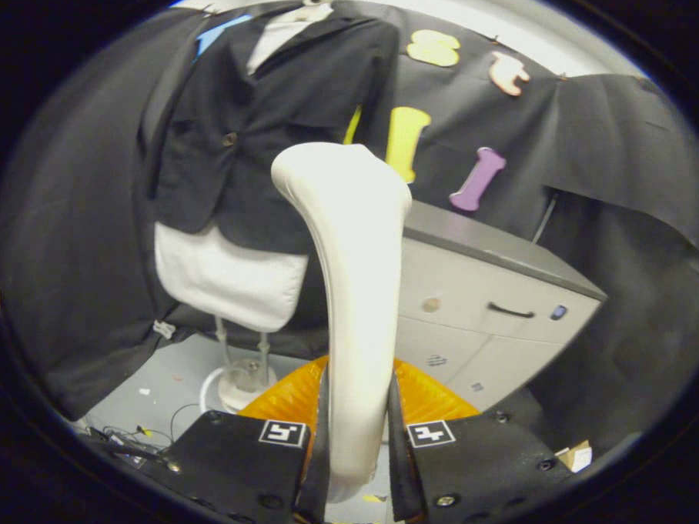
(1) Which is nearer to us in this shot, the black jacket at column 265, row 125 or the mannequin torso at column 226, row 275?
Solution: the black jacket
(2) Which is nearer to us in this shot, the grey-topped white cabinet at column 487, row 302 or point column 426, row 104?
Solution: the grey-topped white cabinet at column 487, row 302
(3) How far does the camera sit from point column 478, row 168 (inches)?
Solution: about 29.8 in
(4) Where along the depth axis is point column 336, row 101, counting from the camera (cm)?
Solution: about 31.3 cm
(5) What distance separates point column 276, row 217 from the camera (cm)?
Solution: about 35.7 cm
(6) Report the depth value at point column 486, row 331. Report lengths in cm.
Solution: about 36.9 cm
